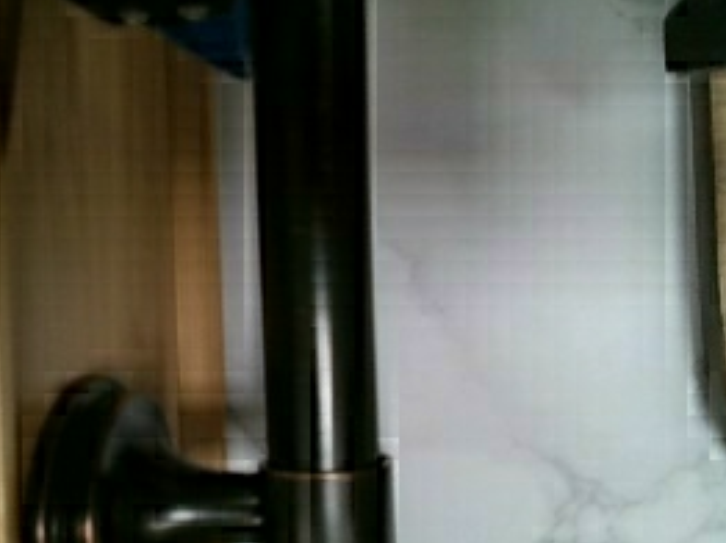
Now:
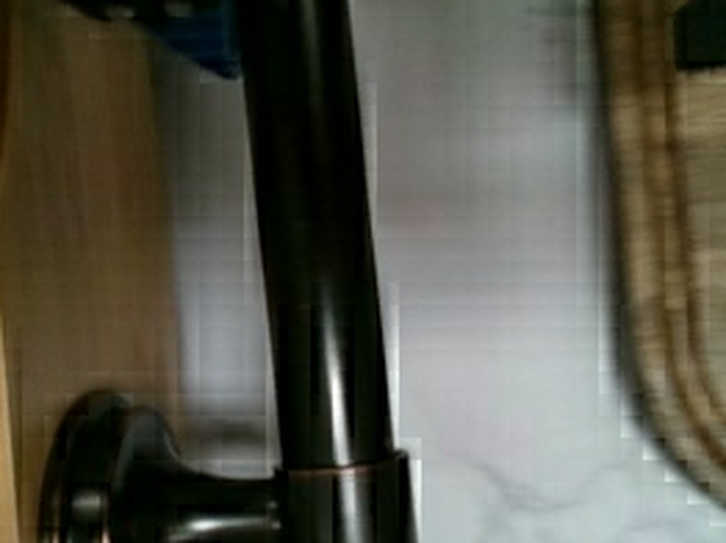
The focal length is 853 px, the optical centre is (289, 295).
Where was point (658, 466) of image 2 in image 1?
[725, 466]
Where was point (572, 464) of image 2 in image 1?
[644, 462]
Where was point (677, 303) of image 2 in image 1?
out of view
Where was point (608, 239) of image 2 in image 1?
[695, 239]
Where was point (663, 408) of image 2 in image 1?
out of view
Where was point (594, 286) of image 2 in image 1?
[678, 286]
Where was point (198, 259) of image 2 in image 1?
hidden
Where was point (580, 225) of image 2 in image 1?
[667, 224]
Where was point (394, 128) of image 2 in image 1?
[481, 117]
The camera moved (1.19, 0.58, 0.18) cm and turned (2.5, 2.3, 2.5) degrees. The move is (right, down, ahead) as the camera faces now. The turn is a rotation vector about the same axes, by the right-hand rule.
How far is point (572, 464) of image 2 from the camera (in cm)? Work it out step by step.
Same point in image 1: (644, 462)
Lens distortion: small
With the camera's turn undone = (644, 462) rotated by (-2.5, -2.3, -2.5) degrees = (615, 483)
Shift in x = 615 - 572 = 43 px
Pixels from centre = 615 - 289 = 326 px
Depth = (focal length · move right - pixels from centre · move ahead) / shift = (853 · 1.19 - 326 · 0.18) / 43 = (1015.07 - 58.68) / 43 = 956.39 / 43 = 22.2 cm
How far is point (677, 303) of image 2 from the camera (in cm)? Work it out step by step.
Same point in image 1: out of view, so can't triangulate
Depth ≈ 21.1 cm
